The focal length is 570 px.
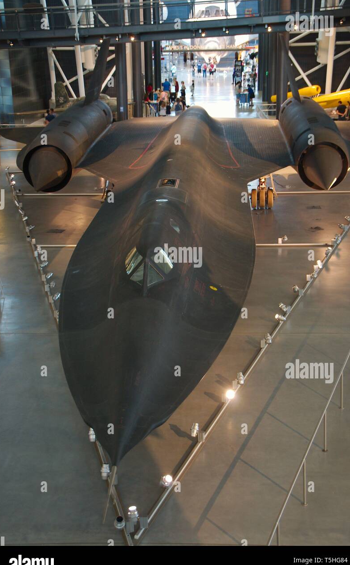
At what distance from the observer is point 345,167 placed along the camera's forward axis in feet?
33.5

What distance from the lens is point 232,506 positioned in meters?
4.94

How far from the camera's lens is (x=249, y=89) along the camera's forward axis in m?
30.2

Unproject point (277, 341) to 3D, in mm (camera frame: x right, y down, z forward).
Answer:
(1373, 786, 7673)

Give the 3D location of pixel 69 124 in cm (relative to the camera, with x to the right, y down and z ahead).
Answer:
(-212, -316, 1147)

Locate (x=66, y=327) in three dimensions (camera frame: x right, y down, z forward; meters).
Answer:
(-1.12, 0.47, 5.95)

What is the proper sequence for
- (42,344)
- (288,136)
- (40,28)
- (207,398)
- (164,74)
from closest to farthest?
(207,398) → (42,344) → (288,136) → (40,28) → (164,74)

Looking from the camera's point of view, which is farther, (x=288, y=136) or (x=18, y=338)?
(x=288, y=136)

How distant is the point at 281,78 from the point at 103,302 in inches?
440

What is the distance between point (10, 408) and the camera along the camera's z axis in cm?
638

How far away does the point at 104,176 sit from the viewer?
34.9ft

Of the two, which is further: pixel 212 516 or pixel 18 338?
pixel 18 338

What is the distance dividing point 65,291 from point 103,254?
2.78 ft

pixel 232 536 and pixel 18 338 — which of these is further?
pixel 18 338

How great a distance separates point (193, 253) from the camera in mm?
6593

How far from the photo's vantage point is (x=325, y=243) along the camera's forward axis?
36.3 feet

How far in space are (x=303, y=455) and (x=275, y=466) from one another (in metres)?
0.33

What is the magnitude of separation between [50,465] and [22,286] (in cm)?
465

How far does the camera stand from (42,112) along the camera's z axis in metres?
28.2

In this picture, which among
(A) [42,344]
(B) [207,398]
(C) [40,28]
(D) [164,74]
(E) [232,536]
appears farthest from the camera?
(D) [164,74]

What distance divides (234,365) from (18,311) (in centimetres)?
354

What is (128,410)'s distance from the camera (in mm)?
4560

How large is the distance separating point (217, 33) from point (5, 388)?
14.2 m
